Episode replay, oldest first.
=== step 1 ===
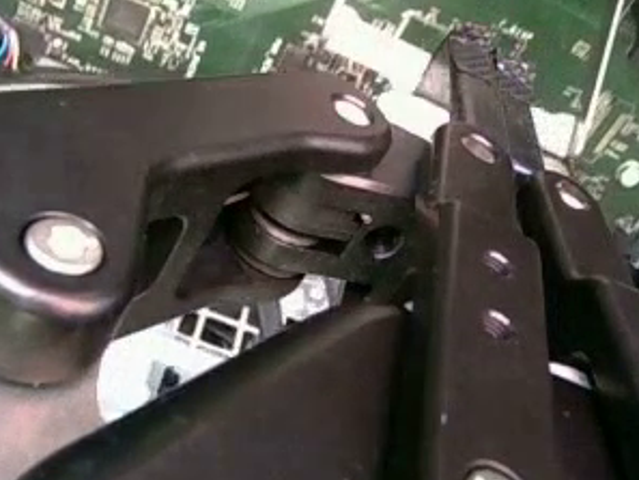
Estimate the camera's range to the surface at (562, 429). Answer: about 8.5 centimetres
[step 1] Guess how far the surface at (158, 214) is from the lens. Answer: about 9.1 centimetres
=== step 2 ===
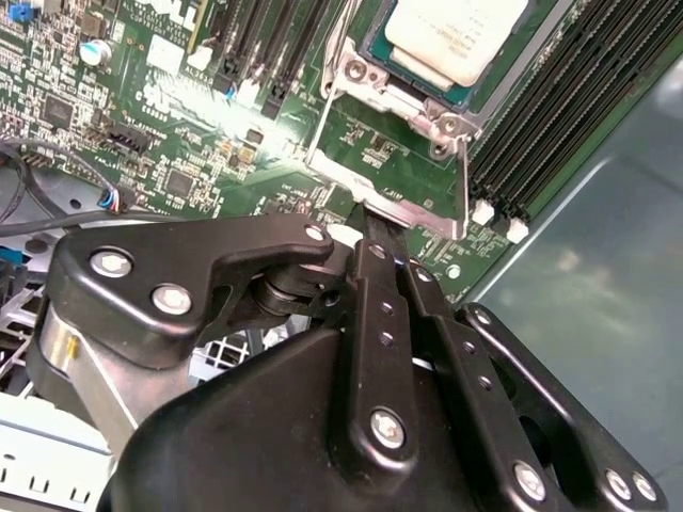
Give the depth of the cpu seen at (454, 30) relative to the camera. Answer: about 16.0 centimetres
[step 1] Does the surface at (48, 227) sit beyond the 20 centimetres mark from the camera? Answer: no
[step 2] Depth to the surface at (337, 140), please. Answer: about 19.2 centimetres
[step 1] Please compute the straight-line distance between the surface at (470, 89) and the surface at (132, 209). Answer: about 8.2 centimetres
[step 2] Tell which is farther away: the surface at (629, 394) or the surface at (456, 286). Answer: the surface at (456, 286)
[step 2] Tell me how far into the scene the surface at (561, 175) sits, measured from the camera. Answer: about 19.7 centimetres
